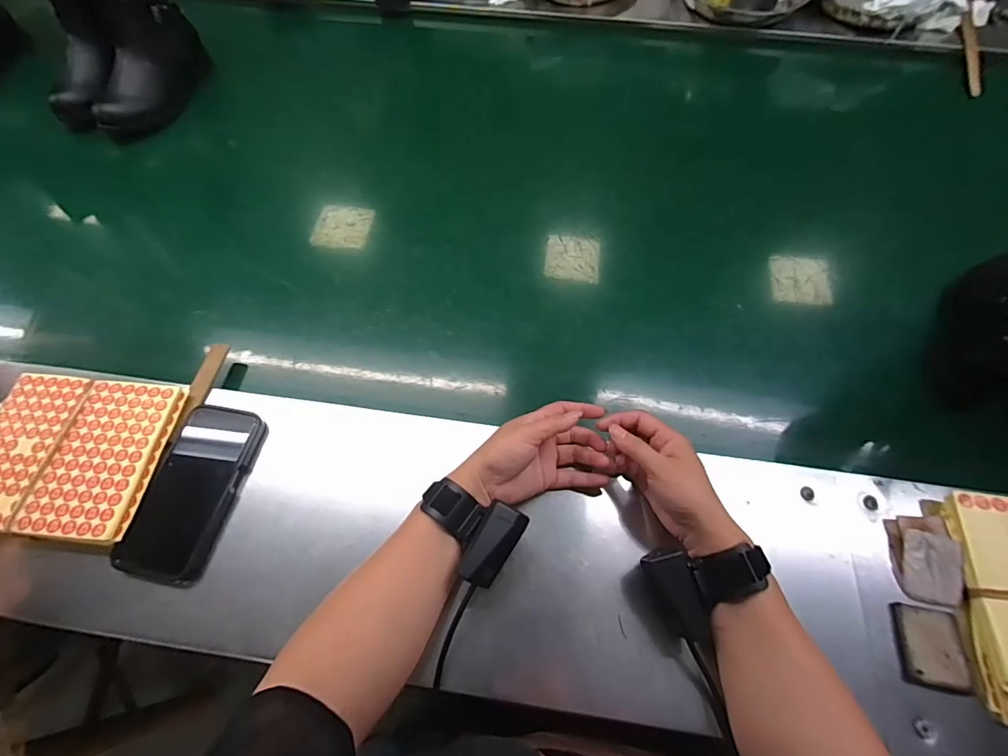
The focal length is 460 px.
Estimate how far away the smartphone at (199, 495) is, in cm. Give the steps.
Opposite edges: (233, 408), (147, 580)
True span across the line of sight ≈ 19.0 cm
Span in pixels = √((233 − 147)² + (580 − 408)²) = 192 px
Depth = focal length × true span ÷ span in pixels = 460 × 19.0 ÷ 192 = 45.5 cm
